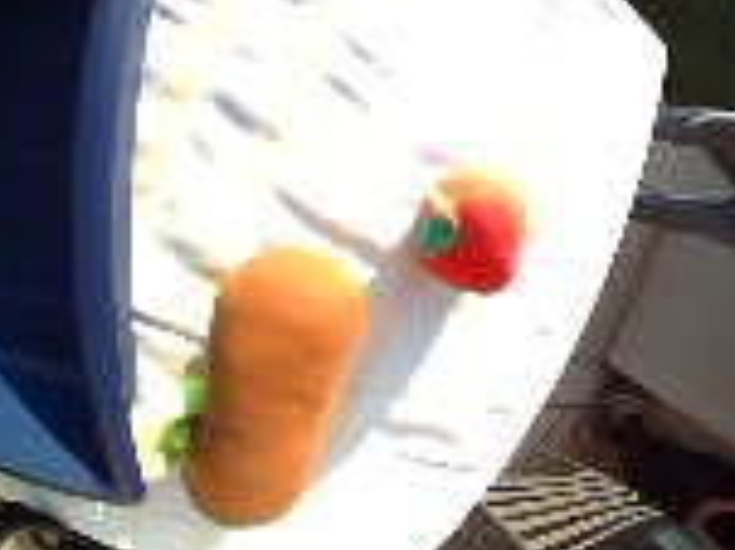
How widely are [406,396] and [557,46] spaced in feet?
1.043

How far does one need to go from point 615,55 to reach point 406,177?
24.8 cm

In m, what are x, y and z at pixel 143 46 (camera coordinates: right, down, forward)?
(-0.126, -0.114, 0.153)

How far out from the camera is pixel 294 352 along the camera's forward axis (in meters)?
0.181

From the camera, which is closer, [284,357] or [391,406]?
[284,357]

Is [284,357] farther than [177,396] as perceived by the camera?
No

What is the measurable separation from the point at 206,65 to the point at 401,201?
0.157 meters

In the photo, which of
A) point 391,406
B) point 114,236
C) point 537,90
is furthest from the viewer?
point 391,406

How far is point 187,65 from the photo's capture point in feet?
0.590

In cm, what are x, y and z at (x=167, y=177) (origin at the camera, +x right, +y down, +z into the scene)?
(-12.3, -5.2, 20.3)

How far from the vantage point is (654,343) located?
1457 millimetres

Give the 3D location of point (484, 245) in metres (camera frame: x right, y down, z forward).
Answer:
(0.064, -0.014, 0.200)

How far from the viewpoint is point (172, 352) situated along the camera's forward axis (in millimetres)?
248

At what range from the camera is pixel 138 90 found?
169mm

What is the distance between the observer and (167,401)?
0.203 metres

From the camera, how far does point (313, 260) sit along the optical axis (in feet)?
0.641

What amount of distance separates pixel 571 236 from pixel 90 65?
36.1cm

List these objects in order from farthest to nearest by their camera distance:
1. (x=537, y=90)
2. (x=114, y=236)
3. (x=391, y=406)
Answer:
(x=391, y=406) > (x=537, y=90) > (x=114, y=236)

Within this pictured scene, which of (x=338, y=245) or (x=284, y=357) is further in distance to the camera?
(x=338, y=245)

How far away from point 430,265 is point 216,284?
0.137 meters

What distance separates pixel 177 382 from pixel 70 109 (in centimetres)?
19.8

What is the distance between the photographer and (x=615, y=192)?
0.314 m

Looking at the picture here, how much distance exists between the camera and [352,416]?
0.311 meters
